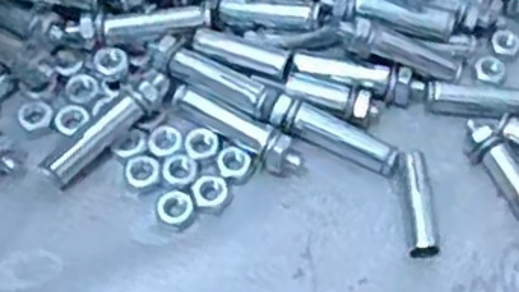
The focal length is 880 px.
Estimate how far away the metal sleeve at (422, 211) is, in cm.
32.5
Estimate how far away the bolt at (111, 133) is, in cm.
32.5
